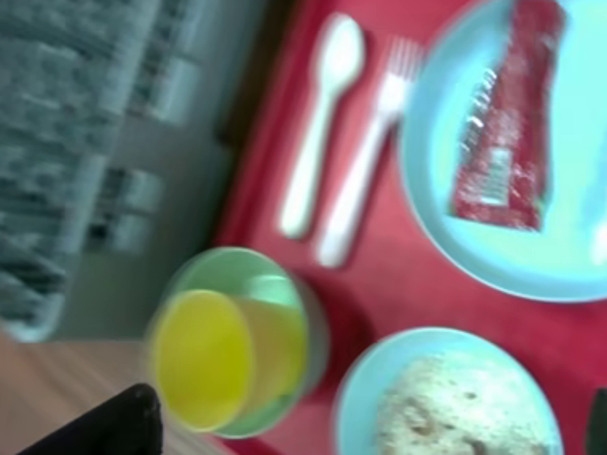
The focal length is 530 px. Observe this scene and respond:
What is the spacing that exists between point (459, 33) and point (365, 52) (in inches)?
2.99

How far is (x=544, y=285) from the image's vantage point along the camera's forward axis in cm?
27.8

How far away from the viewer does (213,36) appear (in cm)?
38.9

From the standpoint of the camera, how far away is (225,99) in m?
0.412

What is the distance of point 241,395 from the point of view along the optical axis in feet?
0.963

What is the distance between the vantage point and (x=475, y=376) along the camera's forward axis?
11.58 inches

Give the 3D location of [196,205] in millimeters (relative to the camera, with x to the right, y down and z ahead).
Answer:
(-81, -17, 423)

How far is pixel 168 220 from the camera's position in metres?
0.408

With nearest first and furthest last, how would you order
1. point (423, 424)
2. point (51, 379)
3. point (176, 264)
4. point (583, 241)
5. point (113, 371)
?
point (583, 241), point (423, 424), point (176, 264), point (113, 371), point (51, 379)

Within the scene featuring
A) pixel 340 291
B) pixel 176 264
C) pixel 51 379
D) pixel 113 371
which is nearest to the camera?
pixel 340 291

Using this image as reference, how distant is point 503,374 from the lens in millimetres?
285

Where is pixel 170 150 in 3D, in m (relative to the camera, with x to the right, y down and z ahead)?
(-0.093, -0.055, 0.391)

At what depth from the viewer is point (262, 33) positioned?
16.45 inches

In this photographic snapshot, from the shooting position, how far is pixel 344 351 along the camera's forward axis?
0.353 m

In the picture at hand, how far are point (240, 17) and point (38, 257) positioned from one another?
30.0 centimetres

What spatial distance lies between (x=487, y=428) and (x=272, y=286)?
0.542 feet

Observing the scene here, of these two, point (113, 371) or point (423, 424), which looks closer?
point (423, 424)

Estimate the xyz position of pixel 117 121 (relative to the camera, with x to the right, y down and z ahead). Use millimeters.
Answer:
(-118, -69, 356)

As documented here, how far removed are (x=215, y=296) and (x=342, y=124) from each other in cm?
15.2

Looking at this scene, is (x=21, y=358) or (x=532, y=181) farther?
(x=21, y=358)

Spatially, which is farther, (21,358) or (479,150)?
(21,358)

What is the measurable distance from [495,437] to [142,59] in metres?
0.316

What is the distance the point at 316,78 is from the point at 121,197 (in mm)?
161
